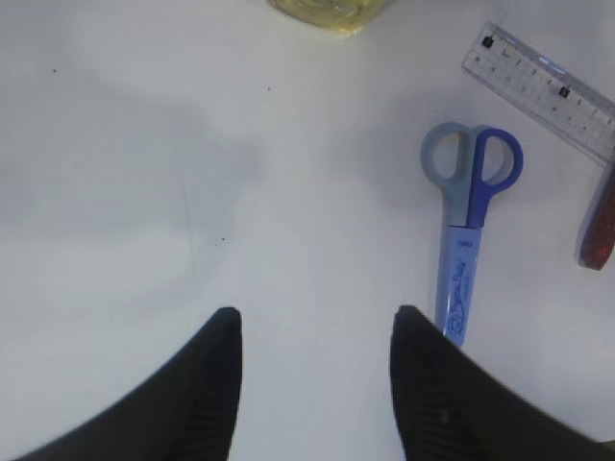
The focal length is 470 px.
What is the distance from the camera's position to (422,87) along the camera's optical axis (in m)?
0.25

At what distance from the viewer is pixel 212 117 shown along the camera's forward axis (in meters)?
0.24

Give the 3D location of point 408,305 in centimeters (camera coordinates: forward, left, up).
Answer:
(26.1, -5.6, -5.0)

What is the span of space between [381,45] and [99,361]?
21.7 cm

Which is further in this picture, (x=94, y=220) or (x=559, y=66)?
(x=559, y=66)

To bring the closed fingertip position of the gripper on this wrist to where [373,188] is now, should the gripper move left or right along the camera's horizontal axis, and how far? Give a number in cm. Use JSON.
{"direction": "right", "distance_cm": 3.3}

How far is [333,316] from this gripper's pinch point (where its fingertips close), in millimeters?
137

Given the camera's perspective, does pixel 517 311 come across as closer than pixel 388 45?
No

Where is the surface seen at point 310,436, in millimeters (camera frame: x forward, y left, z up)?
(258, -2, -120)

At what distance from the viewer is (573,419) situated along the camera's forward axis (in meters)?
0.28

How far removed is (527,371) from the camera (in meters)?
0.27

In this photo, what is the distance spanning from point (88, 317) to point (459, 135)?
0.704 feet

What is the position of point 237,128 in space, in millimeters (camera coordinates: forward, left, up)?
(242, 36, 45)

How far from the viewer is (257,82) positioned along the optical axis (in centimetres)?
24.2

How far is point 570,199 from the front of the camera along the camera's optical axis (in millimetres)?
270

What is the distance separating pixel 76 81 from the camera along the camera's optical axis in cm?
23.0

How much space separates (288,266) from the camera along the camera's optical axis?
0.821ft

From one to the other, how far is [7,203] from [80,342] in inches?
3.00

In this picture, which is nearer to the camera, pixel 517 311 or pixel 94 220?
pixel 94 220

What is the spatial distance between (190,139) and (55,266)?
0.298 feet

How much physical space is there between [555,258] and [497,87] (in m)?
0.10

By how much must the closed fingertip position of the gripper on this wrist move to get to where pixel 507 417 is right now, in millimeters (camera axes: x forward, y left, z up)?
(-48, -28, 1)

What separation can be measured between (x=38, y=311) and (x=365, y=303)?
0.17 meters

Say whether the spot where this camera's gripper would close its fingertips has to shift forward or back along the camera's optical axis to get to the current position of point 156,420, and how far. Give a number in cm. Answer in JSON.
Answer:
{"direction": "back", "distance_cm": 4.9}

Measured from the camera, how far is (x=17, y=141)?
0.749 ft
